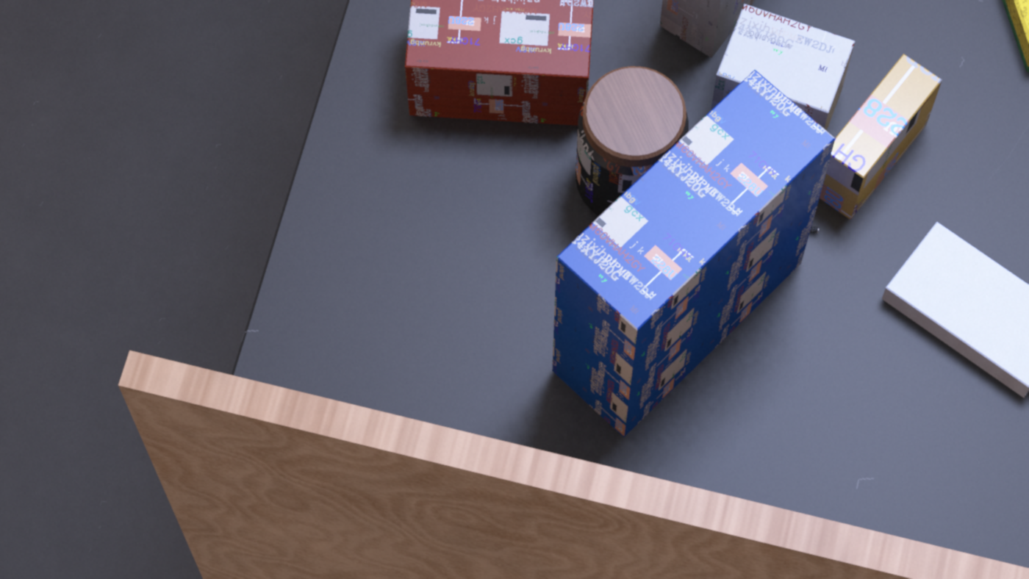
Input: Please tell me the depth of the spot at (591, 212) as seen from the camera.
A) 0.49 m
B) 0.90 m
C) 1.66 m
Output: C
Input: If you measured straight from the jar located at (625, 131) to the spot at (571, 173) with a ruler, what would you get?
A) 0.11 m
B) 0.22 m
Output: A
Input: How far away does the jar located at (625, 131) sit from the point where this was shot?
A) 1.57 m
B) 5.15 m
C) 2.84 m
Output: A
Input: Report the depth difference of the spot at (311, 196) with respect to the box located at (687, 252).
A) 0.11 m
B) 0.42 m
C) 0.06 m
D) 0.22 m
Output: D
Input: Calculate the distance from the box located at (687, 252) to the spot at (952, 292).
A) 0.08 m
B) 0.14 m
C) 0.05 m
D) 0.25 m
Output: D
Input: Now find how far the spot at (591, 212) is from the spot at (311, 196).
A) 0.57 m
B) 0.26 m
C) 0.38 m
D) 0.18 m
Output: D
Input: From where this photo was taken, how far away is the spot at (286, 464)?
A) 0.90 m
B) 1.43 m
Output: B
